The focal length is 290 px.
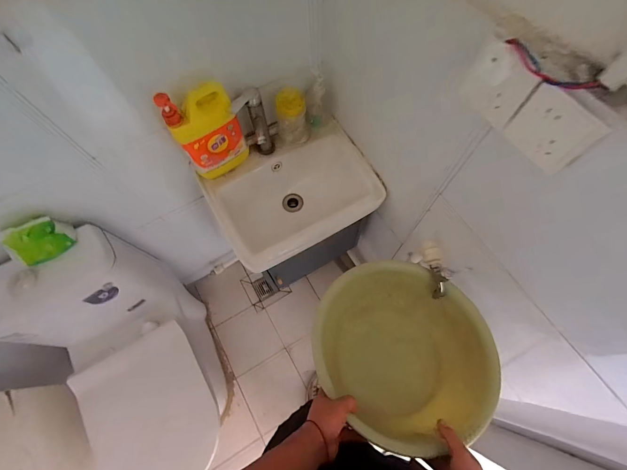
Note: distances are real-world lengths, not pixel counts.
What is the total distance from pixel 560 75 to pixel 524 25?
0.07 meters

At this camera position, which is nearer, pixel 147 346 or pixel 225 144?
pixel 225 144

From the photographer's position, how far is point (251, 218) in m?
0.87

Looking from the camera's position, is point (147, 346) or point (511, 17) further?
point (147, 346)

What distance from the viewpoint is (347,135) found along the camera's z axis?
0.85 m

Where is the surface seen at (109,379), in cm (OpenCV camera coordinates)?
(-66.0, 46.5, 94.6)

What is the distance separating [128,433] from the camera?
3.161ft

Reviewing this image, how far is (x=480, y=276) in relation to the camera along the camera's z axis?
0.61 metres

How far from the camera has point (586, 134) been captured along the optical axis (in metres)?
0.33

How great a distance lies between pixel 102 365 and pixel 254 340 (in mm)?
604

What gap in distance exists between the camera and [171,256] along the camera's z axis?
111.6 cm

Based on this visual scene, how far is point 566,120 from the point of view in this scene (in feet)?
1.09

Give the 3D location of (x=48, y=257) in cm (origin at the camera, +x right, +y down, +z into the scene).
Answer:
(-64.8, 5.4, 71.5)

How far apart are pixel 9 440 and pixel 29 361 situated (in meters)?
0.23

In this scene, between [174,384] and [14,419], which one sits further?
[174,384]

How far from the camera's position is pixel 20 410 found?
2.657 feet

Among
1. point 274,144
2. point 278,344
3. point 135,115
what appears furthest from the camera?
point 278,344

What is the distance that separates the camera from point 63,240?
719 millimetres

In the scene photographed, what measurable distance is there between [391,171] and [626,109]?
20.31 inches

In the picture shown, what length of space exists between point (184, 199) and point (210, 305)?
0.55 metres

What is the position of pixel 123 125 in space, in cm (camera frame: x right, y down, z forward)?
(-61.7, -35.6, 95.0)

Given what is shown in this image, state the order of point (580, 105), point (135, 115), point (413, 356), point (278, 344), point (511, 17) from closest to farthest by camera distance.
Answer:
point (580, 105) < point (511, 17) < point (413, 356) < point (135, 115) < point (278, 344)

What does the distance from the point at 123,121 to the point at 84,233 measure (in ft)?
1.36
